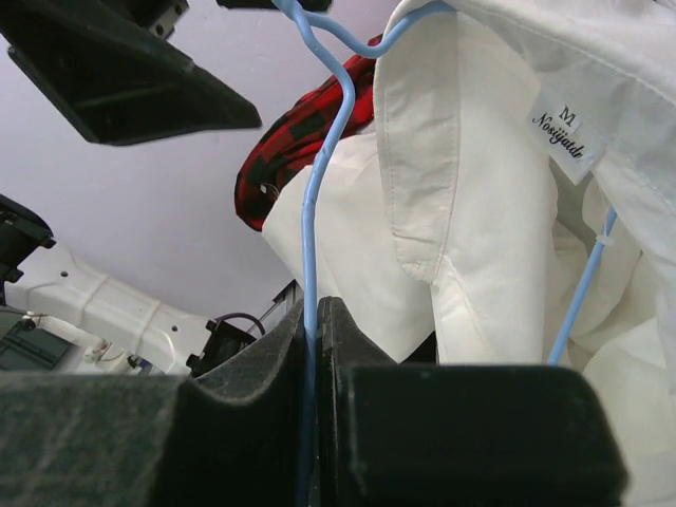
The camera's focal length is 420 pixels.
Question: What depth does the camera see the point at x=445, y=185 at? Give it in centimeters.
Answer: The point at x=445, y=185 sits 19.6 centimeters from the camera.

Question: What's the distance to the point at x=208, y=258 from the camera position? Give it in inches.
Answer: From where the picture was taken, the point at x=208, y=258 is about 30.2 inches away.

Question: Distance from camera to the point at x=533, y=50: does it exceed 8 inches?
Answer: No

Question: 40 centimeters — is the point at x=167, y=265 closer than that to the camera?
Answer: No

